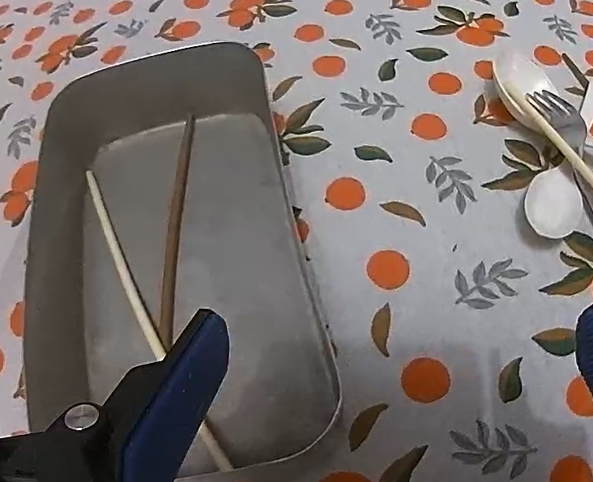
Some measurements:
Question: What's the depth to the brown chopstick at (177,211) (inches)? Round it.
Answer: 10 in

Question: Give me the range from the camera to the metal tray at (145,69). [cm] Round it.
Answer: 26 cm

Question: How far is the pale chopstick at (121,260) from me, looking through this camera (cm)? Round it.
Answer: 25 cm

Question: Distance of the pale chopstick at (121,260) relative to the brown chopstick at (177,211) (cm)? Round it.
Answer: 4 cm

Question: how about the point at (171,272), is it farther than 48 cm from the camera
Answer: no

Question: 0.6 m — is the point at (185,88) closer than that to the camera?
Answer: yes

